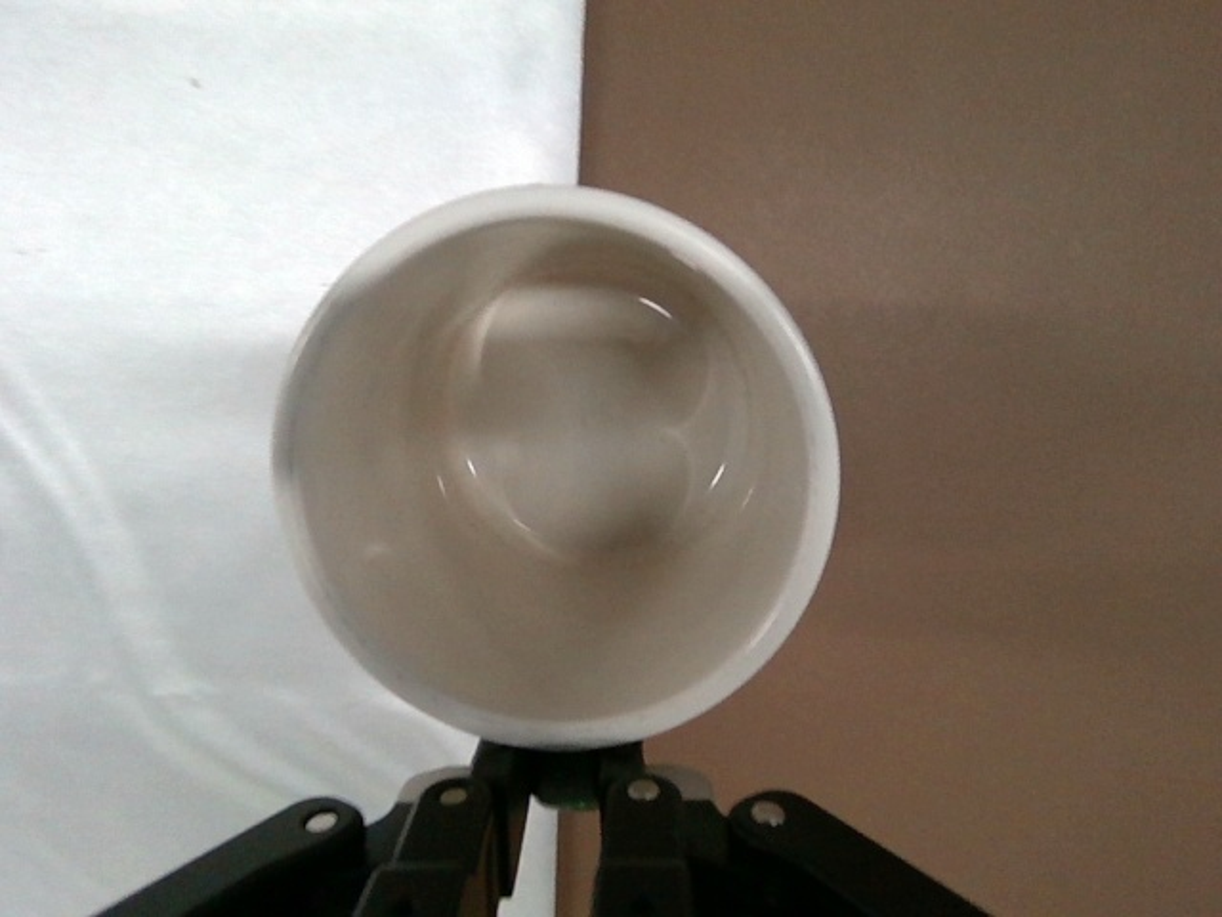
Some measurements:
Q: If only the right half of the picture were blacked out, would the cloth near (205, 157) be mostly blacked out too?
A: no
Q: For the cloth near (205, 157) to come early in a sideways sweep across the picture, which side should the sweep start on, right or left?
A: left
